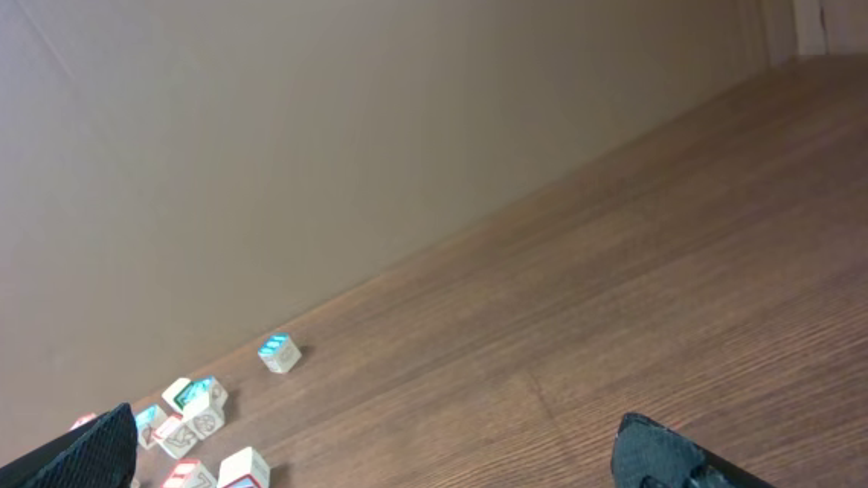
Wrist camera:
L/R offset to the red-faced cube at <246, 471> from the tips? In inches, please. Answer: left 3.9
Which way, up or down in its own camera frame, should the end effector shift to point directly at the red-faced cube at <246, 471>? Answer: down
Advance the TCP 20 in along its approach direction: would it remain short of the red-faced cube at <246, 471>? Answer yes or no. Answer: no
